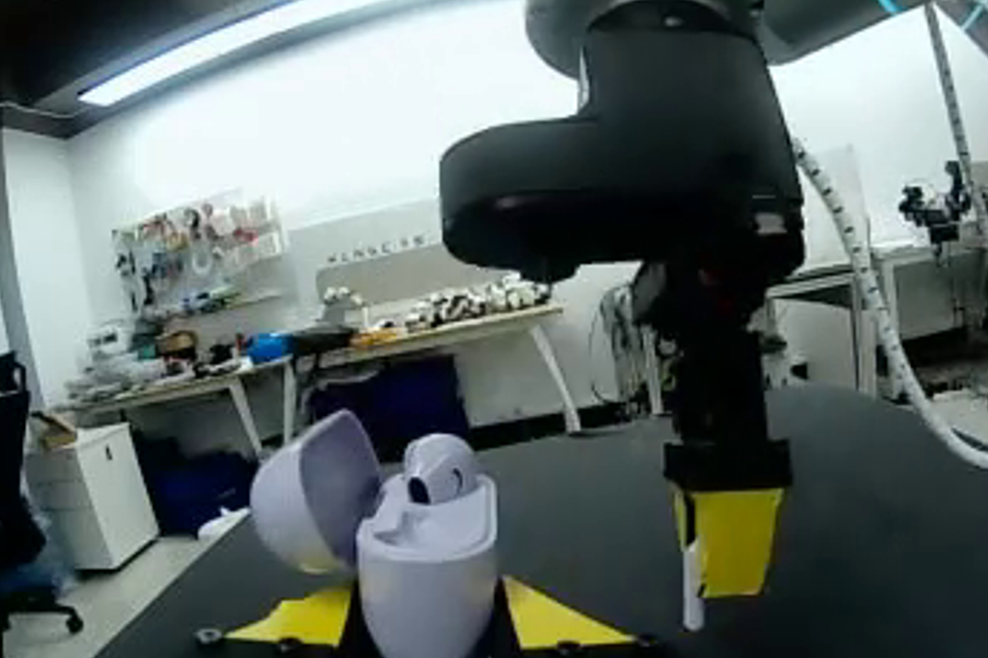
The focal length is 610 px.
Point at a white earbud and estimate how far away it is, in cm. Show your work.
Pixel: (437, 464)
Opposite edges: (406, 482), (472, 453)
Apparent size = sqrt((472 - 406)^2 + (482 - 453)^2) = 72 px
Physical size: about 1.4 cm
Depth = focal length * physical size / apparent size = 610 * 1.4 / 72 = 11.9 cm
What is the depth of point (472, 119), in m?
2.990
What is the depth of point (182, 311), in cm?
328.6
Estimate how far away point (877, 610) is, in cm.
23.2
